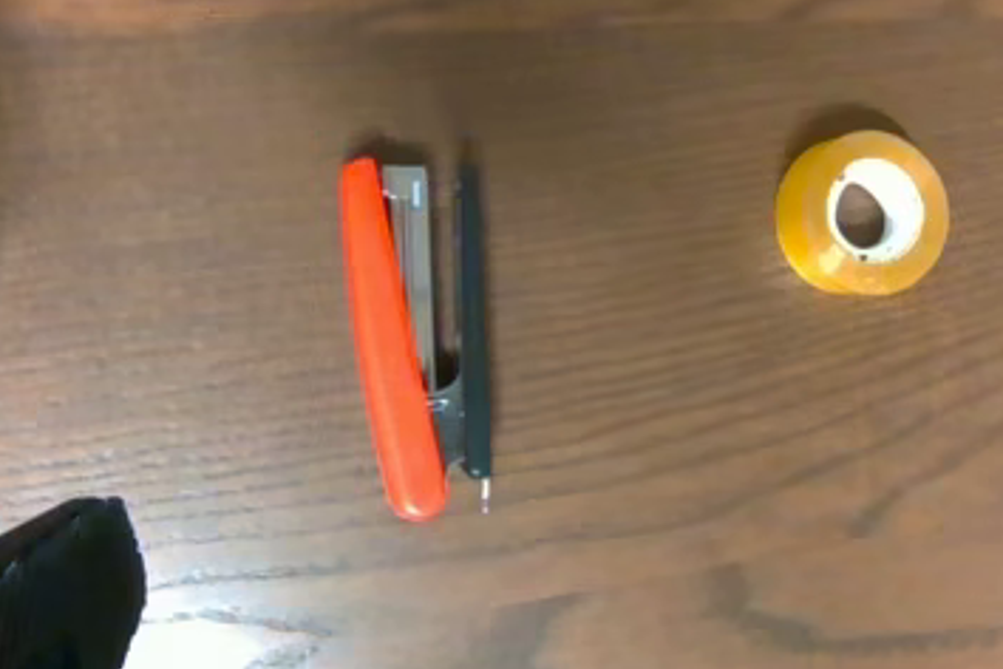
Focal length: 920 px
- If a gripper meant to grasp the leftmost of the yellow tape roll or the stapler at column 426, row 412 in the image slipped onto the other one, which did it end up grasping?
- The yellow tape roll
- If the yellow tape roll is to end up where the stapler is now, must it go left or right in the camera view?
- Left
- If you convert top-origin pixel y to y-up coordinates using y' = height - y, which has the smaller y', the yellow tape roll or the stapler?
- The stapler
